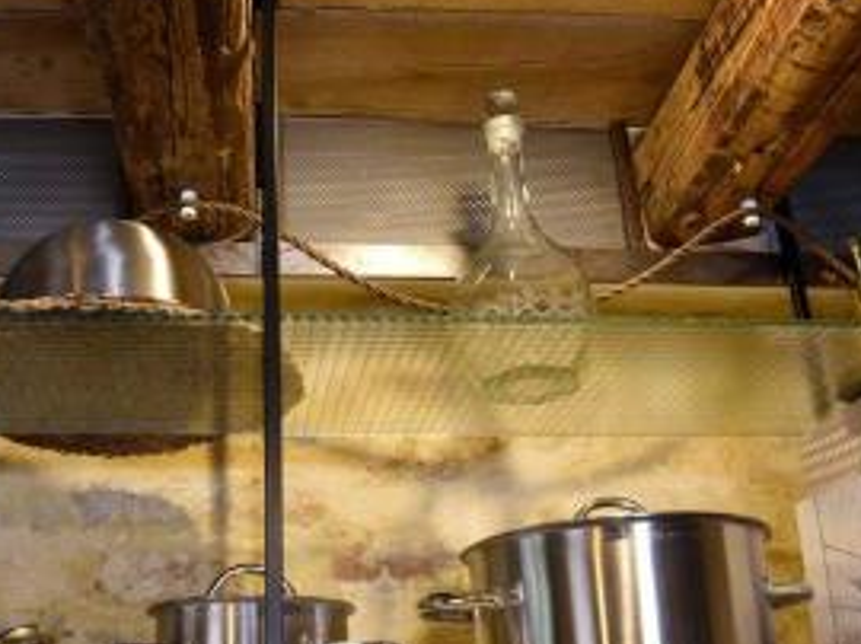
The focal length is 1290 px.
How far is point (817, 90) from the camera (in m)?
1.27
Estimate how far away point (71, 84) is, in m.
1.57
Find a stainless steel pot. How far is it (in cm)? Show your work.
Location: (623, 616)
Edges: (425, 616), (805, 597)
Size in pixels = √((805 − 425)² + (616 − 597)²) = 380 px
Real size ≈ 32.7 cm
Depth = focal length × real size / size in pixels = 1290 × 32.7 / 380 = 111.0 cm
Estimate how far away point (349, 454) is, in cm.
156.5
